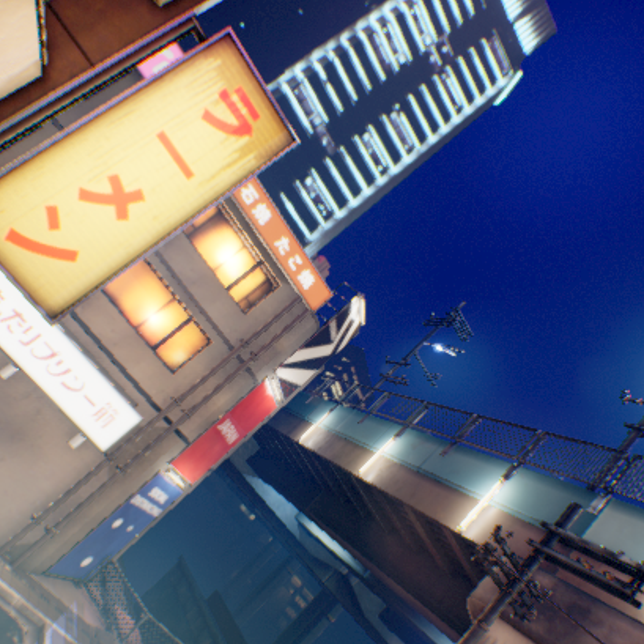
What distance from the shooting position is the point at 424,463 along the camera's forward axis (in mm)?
16084

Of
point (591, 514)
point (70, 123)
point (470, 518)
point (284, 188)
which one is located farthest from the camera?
point (284, 188)

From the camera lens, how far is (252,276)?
17.1m

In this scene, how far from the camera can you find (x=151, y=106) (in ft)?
17.3

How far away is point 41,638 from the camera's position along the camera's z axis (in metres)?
11.6

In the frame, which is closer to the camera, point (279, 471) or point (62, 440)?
point (62, 440)

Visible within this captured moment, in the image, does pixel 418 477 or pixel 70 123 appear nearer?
pixel 70 123

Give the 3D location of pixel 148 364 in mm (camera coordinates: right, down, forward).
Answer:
(-5305, 1357, 15027)

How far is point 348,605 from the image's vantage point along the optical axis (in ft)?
120

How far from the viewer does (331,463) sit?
791 inches

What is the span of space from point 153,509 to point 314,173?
38.0 metres

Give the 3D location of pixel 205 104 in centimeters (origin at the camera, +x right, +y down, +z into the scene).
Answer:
(-126, -227, 553)

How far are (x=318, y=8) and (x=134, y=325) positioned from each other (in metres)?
43.8

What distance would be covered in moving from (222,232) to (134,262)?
11767 millimetres

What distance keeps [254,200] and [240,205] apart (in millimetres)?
515

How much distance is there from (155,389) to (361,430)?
8501 millimetres

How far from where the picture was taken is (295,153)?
156 feet

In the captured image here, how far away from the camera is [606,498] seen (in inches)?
456

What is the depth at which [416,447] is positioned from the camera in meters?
17.0

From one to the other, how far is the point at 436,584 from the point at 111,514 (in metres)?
10.8

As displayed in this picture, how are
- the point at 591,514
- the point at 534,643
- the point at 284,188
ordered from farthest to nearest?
the point at 284,188 → the point at 591,514 → the point at 534,643

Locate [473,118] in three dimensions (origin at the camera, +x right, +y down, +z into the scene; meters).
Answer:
(15.99, -21.36, 57.23)

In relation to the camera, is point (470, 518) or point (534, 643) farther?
point (470, 518)
